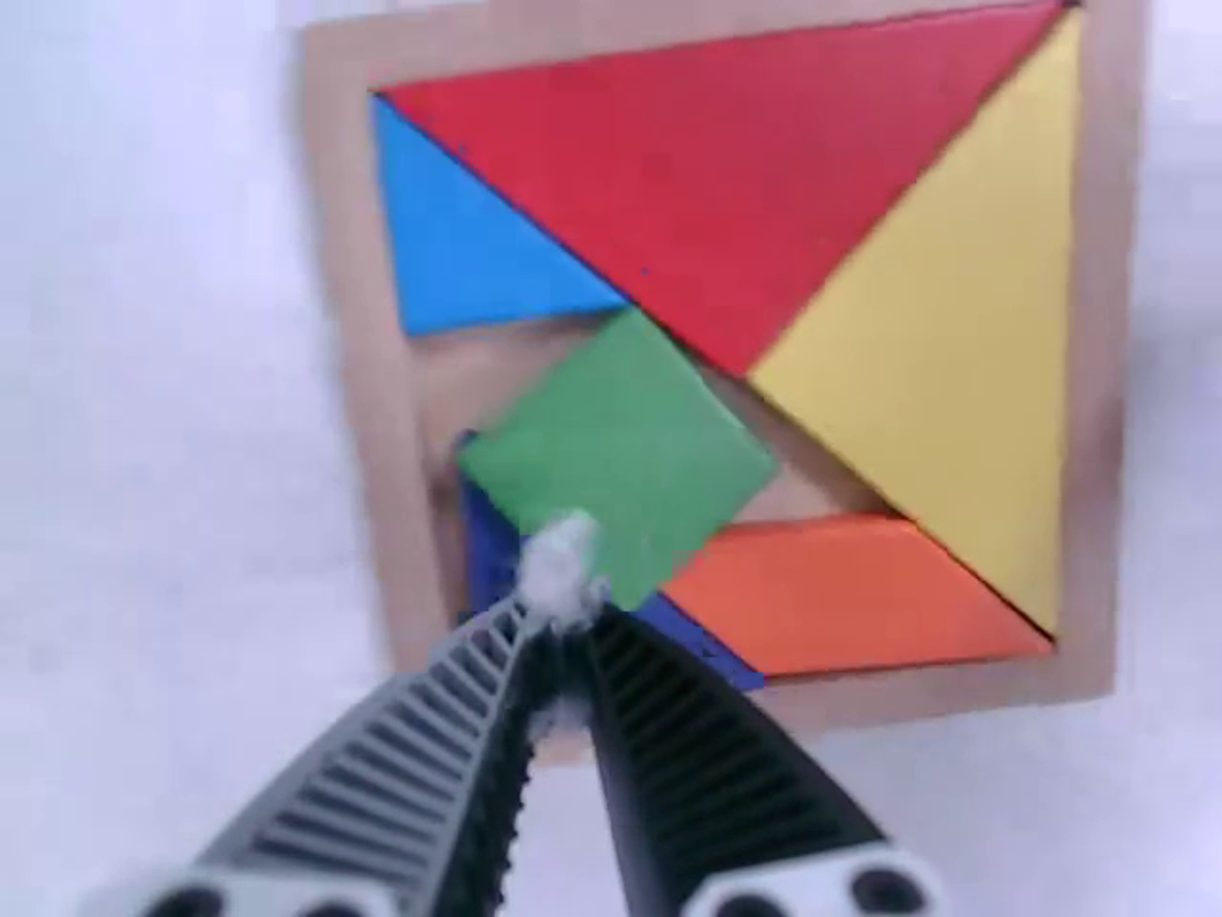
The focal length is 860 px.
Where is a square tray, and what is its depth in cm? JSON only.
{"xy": [340, 289], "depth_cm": 13.9}
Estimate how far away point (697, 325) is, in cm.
13.4
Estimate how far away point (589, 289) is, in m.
0.133
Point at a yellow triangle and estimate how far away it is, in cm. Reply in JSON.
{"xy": [955, 365], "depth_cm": 13.6}
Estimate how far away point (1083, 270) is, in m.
0.133
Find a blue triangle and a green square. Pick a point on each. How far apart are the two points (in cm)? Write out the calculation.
Blue triangle: pixel (459, 249), depth ≈ 13.3 cm
Green square: pixel (615, 455), depth ≈ 13.8 cm
Difference across the image ≈ 4.0 cm
Depth difference = 13.8 - 13.3 = 0.5 cm
Distance = √(difference across the image² + depth difference²) = √(4.0² + 0.5²) = 4.0 cm
